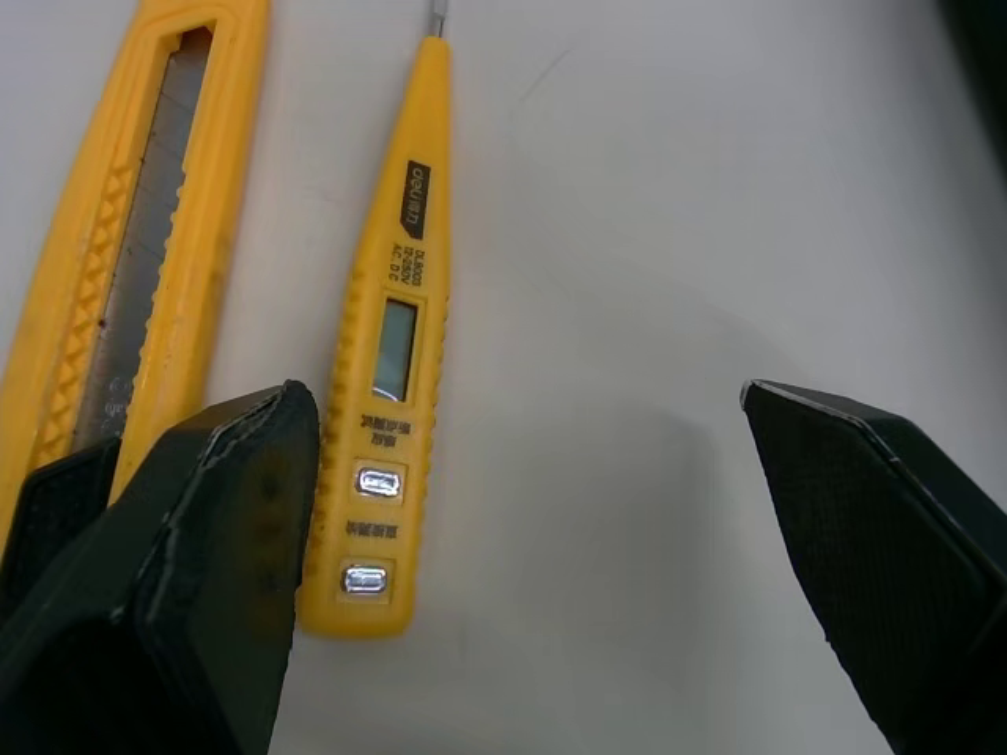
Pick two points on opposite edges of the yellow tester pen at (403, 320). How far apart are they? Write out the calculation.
Real span ≈ 1.7 cm
Endpoints: (344, 313), (444, 325)
Span in the image = sqrt((444 - 344)^2 + (325 - 313)^2) = 101 px
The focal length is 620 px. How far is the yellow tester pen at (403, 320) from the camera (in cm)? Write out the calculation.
Depth = focal length * real span / span in the image = 620 * 1.7 / 101 = 10.4 cm
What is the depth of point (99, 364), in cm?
10.7
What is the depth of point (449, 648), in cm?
10.2
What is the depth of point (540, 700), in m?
0.10
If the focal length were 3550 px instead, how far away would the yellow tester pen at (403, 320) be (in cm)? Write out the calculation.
Depth = focal length * real span / span in the image = 3550 * 1.7 / 101 = 59.8 cm
